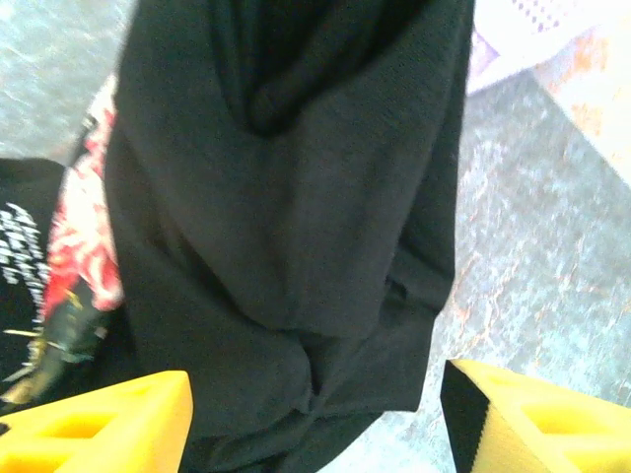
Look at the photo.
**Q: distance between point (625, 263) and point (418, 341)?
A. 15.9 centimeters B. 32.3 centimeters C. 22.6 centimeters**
B

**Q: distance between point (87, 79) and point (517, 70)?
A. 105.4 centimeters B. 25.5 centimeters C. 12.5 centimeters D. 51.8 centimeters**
D

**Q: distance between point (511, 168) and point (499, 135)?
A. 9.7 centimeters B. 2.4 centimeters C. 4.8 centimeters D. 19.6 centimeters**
C

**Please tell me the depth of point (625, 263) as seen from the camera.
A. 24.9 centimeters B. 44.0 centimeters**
B

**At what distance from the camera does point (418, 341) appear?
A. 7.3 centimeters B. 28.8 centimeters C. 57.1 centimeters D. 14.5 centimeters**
B

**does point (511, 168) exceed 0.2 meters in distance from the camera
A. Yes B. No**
A

